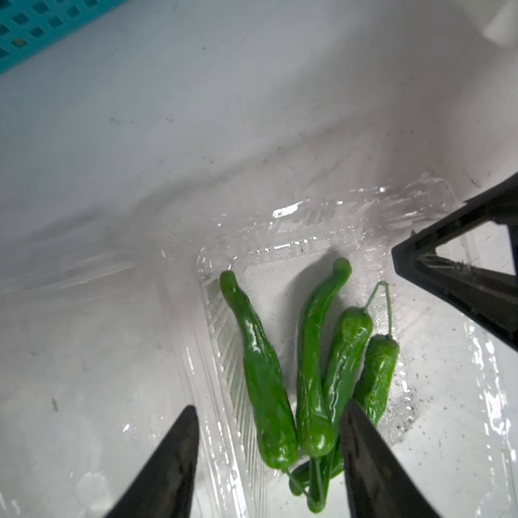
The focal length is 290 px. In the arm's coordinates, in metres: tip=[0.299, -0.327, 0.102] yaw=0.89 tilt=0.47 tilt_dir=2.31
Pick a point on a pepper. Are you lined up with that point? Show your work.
Pepper: pixel (263, 371)
Spot straight below the gripper: (257, 354)
Offset right in the image ≈ 0.003 m
Offset up in the image ≈ -0.008 m
Image right, in the arm's axes = (cos(yaw), sin(yaw)) = (cos(0.89), sin(0.89)) = (0.629, 0.777)
Image up, in the arm's axes = (-sin(yaw), cos(yaw)) = (-0.777, 0.629)
Move = offset right * image right + offset up * image up = 0.003 * (0.629, 0.777) + (-0.008) * (-0.777, 0.629) = (0.008, -0.003) m
Target = tip + move = (0.299, -0.327) + (0.008, -0.003) = (0.307, -0.330) m
Distance to move = sqrt(0.008^2 + (-0.003)^2) = 0.009 m
Lined up (within 0.02 m)? 0.009 < 0.02, so yes
